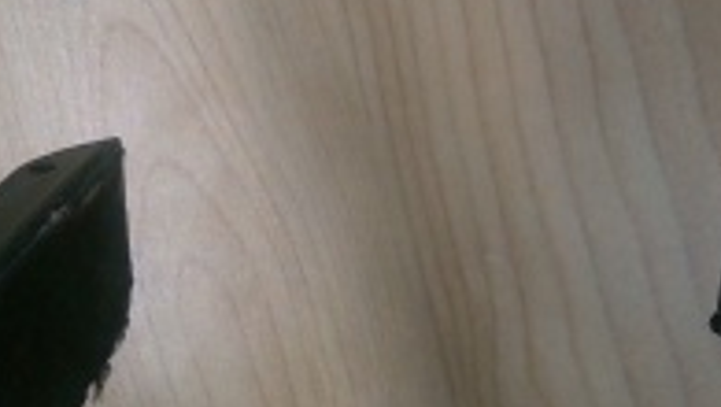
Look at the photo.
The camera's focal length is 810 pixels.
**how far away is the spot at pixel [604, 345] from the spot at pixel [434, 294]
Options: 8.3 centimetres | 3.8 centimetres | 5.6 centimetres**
3.8 centimetres

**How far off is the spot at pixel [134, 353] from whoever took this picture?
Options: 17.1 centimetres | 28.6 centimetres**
17.1 centimetres

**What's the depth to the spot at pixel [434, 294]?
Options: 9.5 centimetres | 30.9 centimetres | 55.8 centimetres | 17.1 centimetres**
17.1 centimetres

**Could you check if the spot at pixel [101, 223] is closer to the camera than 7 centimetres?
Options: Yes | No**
No

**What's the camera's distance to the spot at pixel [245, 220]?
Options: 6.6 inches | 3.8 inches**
6.6 inches

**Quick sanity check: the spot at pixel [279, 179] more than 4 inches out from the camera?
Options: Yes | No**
Yes

